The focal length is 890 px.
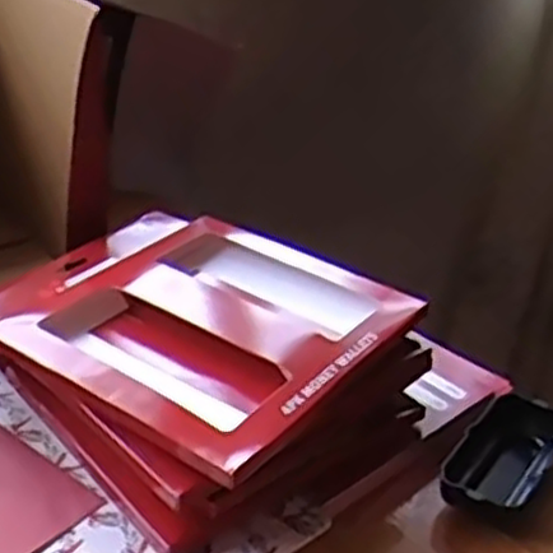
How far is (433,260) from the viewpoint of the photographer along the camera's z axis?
5.231ft

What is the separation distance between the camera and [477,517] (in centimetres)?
52.8

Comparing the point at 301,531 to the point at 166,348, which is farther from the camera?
the point at 166,348

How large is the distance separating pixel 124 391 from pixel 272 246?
186mm

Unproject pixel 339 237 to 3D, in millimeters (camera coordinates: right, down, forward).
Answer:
(114, -70, 1604)

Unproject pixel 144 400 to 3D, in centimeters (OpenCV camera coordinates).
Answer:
(-6.8, 6.4, 46.5)

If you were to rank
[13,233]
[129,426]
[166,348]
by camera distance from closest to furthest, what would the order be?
[129,426] → [166,348] → [13,233]

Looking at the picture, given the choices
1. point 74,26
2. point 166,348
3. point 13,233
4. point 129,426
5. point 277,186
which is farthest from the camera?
point 277,186

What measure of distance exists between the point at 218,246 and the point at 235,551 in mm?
222

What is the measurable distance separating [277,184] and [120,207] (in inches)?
22.56

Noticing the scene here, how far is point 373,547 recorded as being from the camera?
51.6 centimetres

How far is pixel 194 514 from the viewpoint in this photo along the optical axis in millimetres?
462

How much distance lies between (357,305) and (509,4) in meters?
0.908

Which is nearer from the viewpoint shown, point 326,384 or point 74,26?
point 326,384

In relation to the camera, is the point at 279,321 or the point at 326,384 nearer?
the point at 326,384

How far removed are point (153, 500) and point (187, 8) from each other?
60.1cm

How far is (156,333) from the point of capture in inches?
21.31

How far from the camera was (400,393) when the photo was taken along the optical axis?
0.584 meters

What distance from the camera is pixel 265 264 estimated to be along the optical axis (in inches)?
23.84

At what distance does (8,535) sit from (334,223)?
1160 mm

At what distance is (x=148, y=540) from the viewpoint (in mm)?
470

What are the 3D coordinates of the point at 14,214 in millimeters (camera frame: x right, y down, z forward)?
(-242, -57, 824)

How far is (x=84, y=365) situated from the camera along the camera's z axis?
19.28 inches
